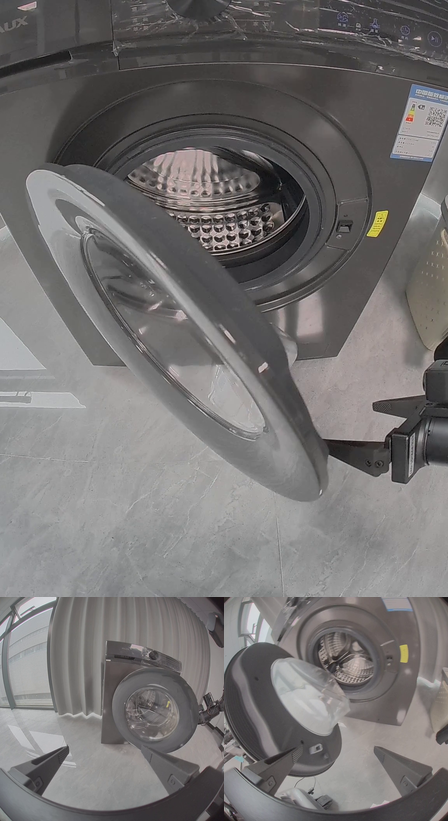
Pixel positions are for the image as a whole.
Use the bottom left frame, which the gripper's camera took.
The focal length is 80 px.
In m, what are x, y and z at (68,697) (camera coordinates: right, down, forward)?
(-0.624, -0.171, 0.980)

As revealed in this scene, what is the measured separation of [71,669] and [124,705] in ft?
2.707

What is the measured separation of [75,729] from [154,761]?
0.969m

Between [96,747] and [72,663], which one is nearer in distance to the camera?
[96,747]

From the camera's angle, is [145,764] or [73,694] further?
[73,694]

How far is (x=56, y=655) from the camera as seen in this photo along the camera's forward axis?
682 mm

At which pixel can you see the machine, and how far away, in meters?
(115, 684), 0.471 meters

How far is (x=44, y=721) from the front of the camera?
2.886 feet

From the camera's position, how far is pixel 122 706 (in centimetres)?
48.4

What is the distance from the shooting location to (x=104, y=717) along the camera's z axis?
57.7 cm

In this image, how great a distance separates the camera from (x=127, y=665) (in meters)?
0.418

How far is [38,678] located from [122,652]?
1.428 meters

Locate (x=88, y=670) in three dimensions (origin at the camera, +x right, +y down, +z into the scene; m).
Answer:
(-0.287, -0.479, 0.863)

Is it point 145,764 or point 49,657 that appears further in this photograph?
point 49,657

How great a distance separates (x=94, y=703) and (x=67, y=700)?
1.359 ft

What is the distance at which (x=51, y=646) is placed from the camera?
589mm

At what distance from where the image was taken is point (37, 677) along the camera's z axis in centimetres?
87.8

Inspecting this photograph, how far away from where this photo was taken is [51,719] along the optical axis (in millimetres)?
960
